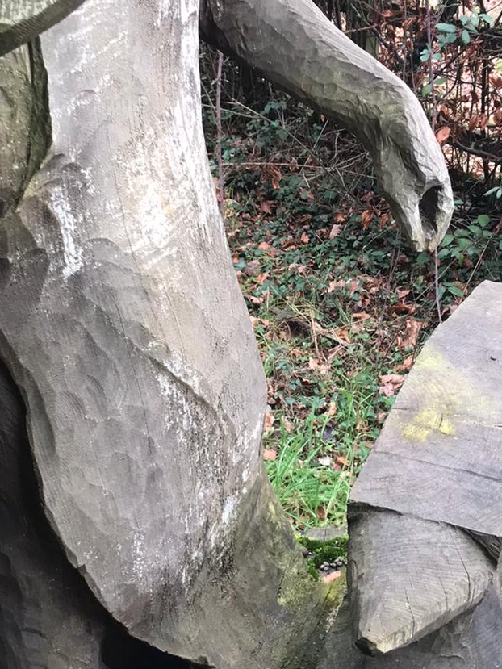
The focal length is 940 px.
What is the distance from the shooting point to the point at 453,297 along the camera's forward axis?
3949 mm

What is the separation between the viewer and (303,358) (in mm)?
3859

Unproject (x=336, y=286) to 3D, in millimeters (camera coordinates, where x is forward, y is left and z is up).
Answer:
(4157, -383, 216)

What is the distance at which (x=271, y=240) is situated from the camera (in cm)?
458

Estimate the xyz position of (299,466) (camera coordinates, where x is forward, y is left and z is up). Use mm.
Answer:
(3172, -163, -445)

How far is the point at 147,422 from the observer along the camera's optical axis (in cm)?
129

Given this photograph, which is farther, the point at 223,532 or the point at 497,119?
the point at 497,119

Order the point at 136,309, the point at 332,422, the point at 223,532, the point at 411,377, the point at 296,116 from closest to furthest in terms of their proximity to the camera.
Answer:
the point at 136,309 < the point at 223,532 < the point at 411,377 < the point at 332,422 < the point at 296,116

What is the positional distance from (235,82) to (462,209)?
1719 mm

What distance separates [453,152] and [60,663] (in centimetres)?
330

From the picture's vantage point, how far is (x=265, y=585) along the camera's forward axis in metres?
1.57

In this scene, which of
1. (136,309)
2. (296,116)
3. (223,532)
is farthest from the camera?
(296,116)

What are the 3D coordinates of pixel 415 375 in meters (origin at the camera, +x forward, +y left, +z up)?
(1.82, -0.32, -0.08)

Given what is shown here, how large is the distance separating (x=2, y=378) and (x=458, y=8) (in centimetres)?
320

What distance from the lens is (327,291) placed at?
4.17 meters

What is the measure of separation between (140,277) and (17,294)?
0.17 metres

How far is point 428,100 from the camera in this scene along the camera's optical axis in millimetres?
3671

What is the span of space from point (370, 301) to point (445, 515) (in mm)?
2669

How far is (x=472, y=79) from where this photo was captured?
13.3 feet

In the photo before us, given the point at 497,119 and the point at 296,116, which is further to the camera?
the point at 296,116

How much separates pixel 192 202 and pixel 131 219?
13 cm

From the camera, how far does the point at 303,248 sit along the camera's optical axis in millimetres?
4496

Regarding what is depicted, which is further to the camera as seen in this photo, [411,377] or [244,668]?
[411,377]
